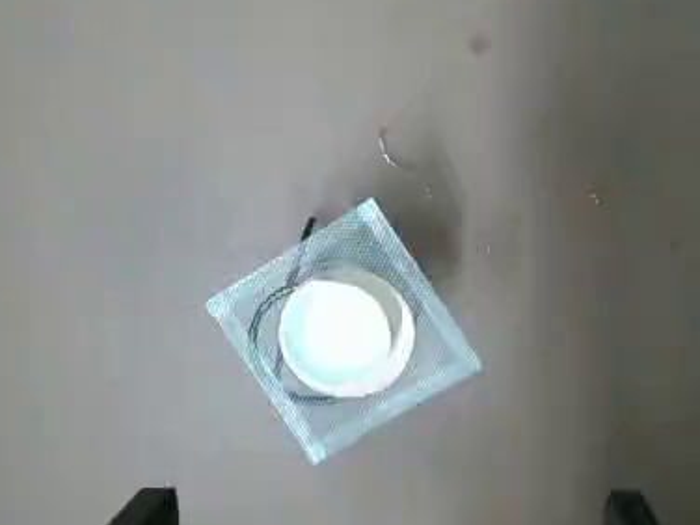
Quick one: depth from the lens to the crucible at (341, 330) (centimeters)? 43.3 centimeters
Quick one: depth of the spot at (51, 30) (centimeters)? 57.2 centimeters
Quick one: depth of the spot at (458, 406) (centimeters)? 58.9 centimeters
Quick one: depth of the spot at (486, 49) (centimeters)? 53.2 centimeters
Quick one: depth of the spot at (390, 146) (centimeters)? 55.5 centimeters
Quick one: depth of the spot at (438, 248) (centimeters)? 56.5 centimeters
